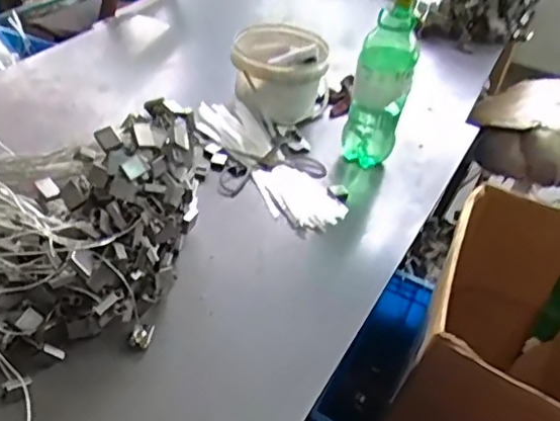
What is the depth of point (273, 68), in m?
1.213
